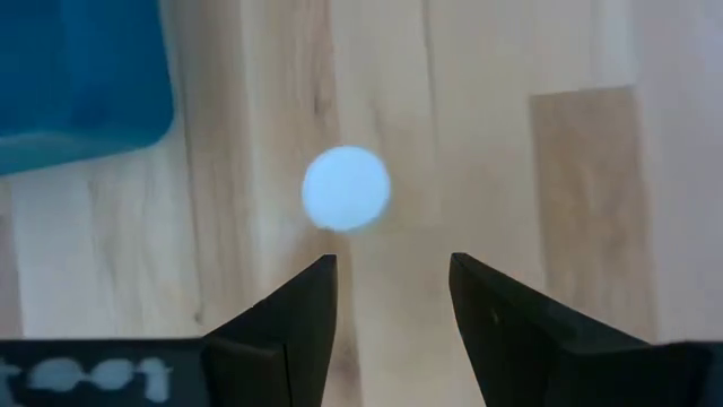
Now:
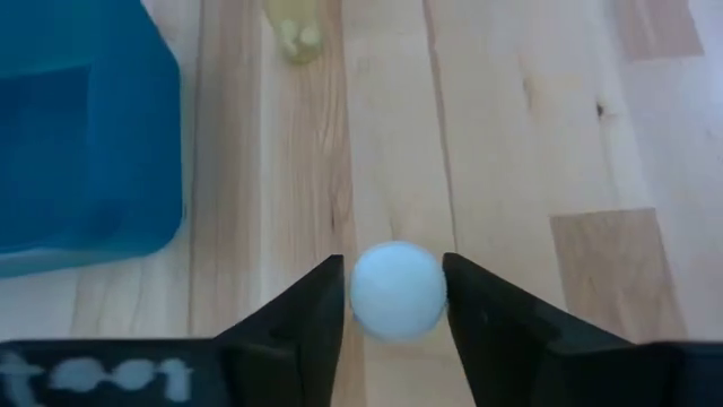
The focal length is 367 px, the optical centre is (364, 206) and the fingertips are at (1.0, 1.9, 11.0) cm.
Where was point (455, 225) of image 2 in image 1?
[435, 113]
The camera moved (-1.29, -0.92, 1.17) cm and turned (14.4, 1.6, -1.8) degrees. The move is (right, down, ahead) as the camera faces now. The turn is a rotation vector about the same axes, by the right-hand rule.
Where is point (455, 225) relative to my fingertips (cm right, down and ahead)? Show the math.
In image 1: (435, 113)
Lens distortion: small
With the camera's turn undone = (435, 113) rotated by (-14.4, -1.6, 1.8) degrees = (424, 209)
Shift in x = 424 - 455 = -31 px
Pixels from centre = 424 - 364 = 60 px
Depth = (focal length * move right - pixels from centre * move ahead) / shift = (367 * (-1.29) - 60 * 1.17) / (-31) = (-473.43 - 70.2) / (-31) = -543.63 / (-31) = 17.5 cm
Right of the camera = (x - centre x) * depth / focal length = (455 - 364) * 17.5 / 367 = 4.3 cm
Down from the camera = (y - centre y) * depth / focal length = (225 - 206) * 17.5 / 367 = 0.9 cm
From the fingertips = (right, down, depth) - fingertips = (4.3, 0.9, 17.5) - (1.0, 1.9, 11.0) = (3.3, -1.0, 6.5) cm
Between the fingers? no
